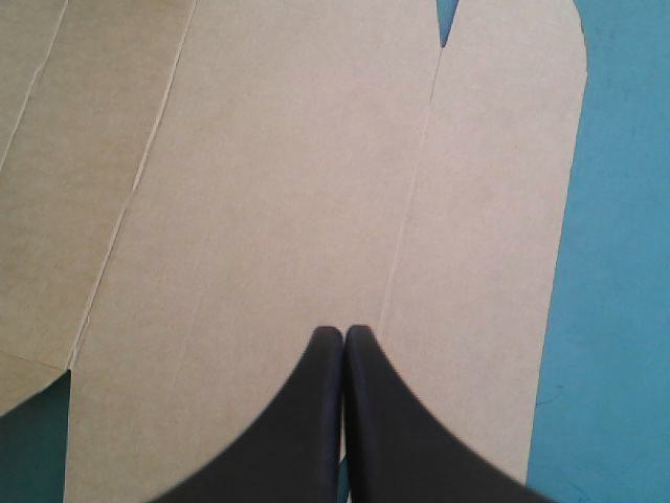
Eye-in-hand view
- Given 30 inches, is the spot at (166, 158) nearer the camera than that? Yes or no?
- yes
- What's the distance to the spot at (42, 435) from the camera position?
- 12.6 inches
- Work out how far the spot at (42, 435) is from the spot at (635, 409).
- 14.2 inches
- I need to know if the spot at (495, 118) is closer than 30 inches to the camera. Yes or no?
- yes
